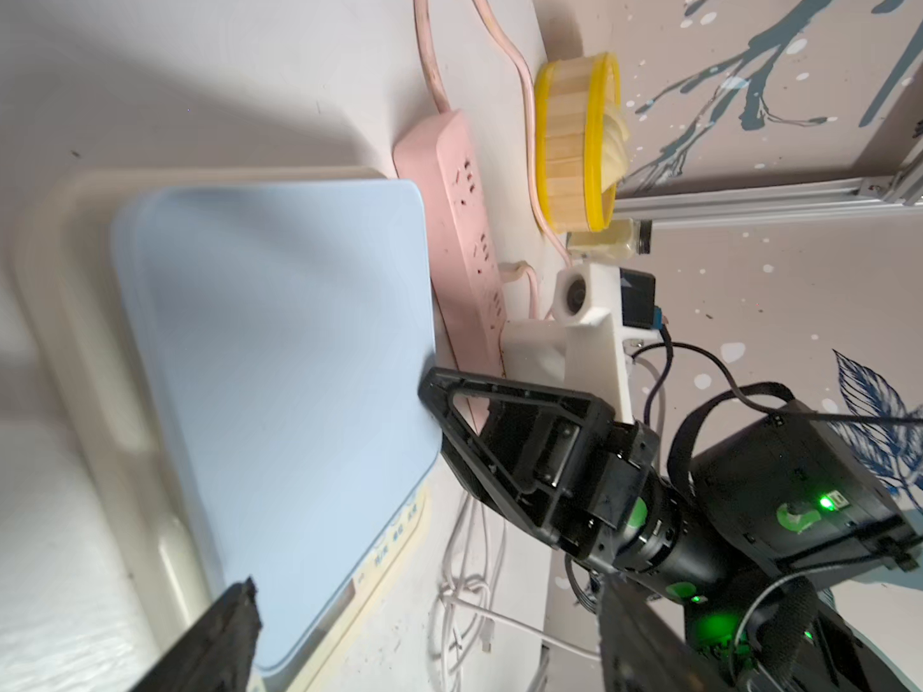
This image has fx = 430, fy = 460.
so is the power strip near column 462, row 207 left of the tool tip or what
no
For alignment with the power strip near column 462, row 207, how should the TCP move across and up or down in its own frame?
right 2.3 cm, up 5.1 cm
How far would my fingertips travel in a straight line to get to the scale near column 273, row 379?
approximately 6.2 cm
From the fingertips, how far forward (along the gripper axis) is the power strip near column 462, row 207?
approximately 17.4 cm
